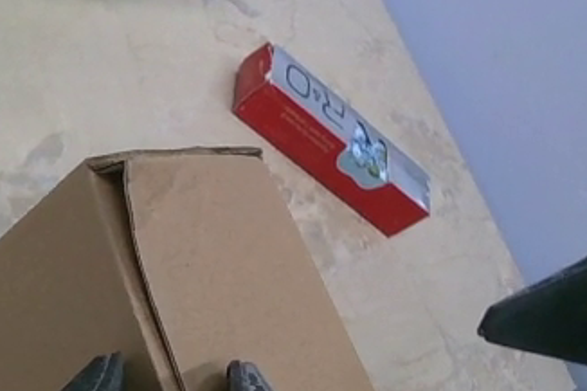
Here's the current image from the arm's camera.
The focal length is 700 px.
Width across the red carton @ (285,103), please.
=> about 0.060m
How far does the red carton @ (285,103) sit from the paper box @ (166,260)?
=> about 0.372m
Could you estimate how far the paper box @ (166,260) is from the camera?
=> about 0.150m
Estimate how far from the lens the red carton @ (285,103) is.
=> about 0.500m
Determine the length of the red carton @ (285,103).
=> about 0.190m
